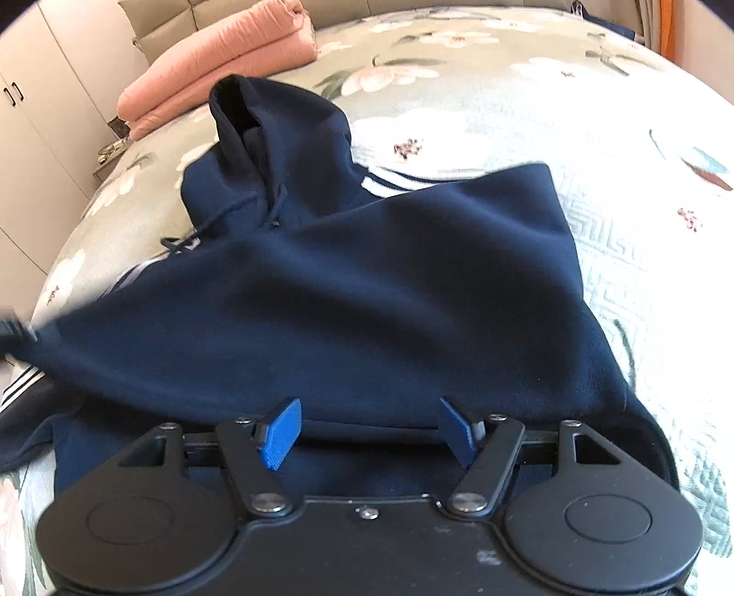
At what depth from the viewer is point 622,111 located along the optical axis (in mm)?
342

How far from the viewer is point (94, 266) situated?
0.411 meters

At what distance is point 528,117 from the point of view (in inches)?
13.97

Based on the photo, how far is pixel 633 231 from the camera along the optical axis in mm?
232

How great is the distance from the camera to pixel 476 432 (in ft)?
0.298

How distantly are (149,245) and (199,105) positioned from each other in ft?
2.044

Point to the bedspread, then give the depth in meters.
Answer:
(619, 137), 0.307 meters

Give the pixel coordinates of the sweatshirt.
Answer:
(367, 293)

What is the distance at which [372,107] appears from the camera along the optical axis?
44.2 cm

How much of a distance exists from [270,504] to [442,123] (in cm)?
44.3

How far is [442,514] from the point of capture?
0.179 ft

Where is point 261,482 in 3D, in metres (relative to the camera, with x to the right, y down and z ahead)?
(-0.022, 0.033, 0.061)

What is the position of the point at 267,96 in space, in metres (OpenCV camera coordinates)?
(-0.140, -0.296, 0.366)

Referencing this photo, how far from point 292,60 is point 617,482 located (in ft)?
3.240

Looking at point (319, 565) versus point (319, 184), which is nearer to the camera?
point (319, 565)

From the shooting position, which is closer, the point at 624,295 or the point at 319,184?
the point at 624,295

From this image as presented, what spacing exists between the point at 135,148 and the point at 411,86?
0.794 metres

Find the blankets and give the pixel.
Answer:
(215,60)

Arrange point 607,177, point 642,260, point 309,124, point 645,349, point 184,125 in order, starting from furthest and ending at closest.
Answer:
1. point 184,125
2. point 309,124
3. point 607,177
4. point 642,260
5. point 645,349

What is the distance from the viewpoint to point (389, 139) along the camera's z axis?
0.377 m
